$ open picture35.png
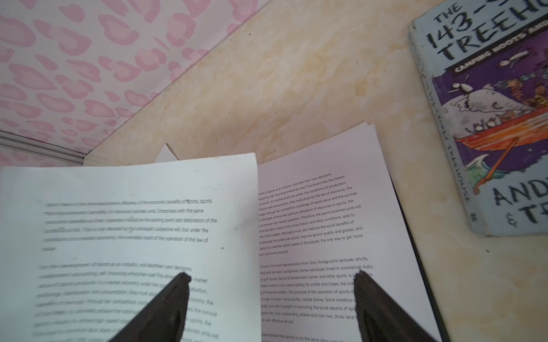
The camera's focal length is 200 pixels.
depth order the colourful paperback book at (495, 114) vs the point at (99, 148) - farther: point at (99, 148)
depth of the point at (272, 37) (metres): 0.334
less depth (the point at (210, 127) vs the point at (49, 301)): point at (49, 301)
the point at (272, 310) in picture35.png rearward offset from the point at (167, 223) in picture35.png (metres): 0.077
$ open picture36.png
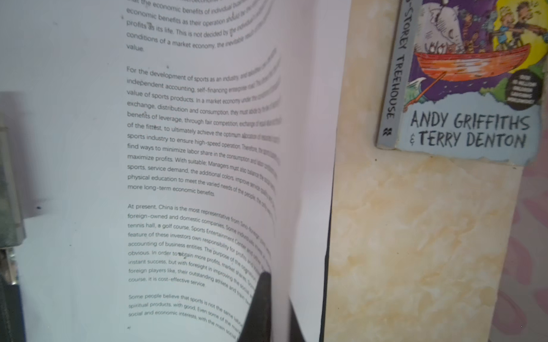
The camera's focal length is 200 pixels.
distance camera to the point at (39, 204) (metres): 0.121
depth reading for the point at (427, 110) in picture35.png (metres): 0.196
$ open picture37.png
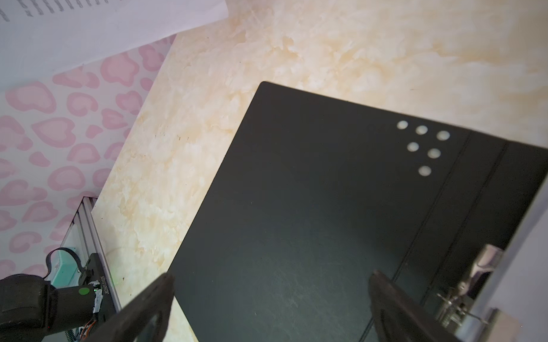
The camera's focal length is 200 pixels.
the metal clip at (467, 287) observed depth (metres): 0.132
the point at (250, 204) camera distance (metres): 0.245
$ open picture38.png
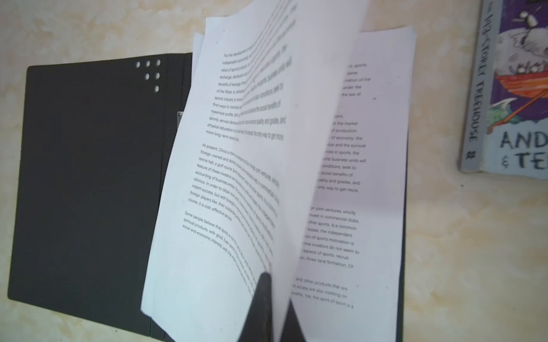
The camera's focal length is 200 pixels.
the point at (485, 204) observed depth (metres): 0.169
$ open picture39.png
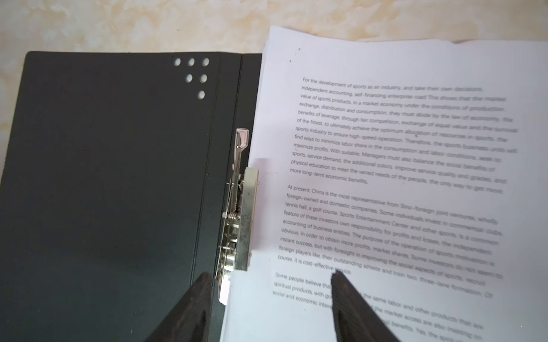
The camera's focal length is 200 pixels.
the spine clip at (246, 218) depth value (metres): 0.144
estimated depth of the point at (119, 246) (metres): 0.181
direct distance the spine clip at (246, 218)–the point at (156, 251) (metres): 0.097
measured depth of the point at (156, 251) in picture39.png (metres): 0.175
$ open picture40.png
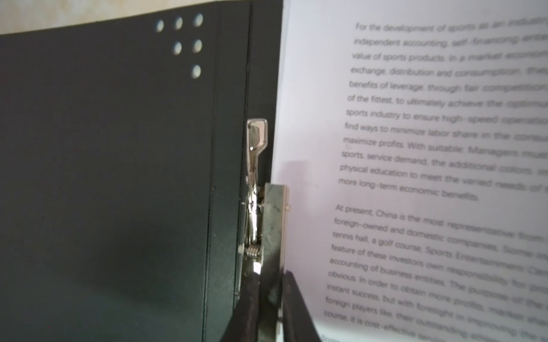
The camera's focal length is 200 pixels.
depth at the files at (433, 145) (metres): 0.092
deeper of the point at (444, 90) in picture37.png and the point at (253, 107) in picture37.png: point at (253, 107) in picture37.png
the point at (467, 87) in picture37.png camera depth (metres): 0.162
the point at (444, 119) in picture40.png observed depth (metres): 0.091
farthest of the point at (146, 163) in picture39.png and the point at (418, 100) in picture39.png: point at (146, 163) in picture39.png
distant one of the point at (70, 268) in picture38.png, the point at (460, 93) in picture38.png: point at (70, 268) in picture38.png
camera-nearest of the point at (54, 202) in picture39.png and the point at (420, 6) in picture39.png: point at (420, 6) in picture39.png
